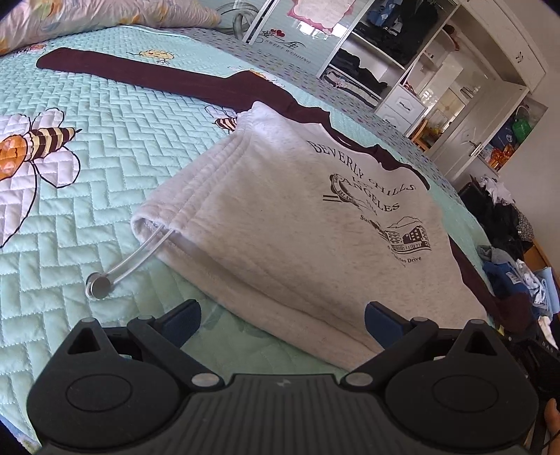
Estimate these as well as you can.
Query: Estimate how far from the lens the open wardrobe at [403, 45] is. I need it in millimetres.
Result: 1760mm
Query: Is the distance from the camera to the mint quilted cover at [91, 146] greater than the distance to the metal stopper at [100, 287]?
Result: Yes
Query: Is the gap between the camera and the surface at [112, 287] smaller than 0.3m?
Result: Yes
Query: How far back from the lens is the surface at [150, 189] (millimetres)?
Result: 198mm
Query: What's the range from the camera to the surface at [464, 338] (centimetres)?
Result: 7.0cm
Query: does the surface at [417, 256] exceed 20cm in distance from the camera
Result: Yes
